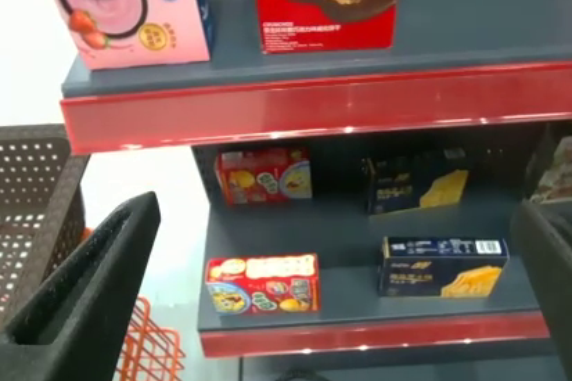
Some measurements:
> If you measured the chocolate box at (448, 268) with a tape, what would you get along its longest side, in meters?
0.170 meters
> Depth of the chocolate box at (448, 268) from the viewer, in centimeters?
65.6 centimeters
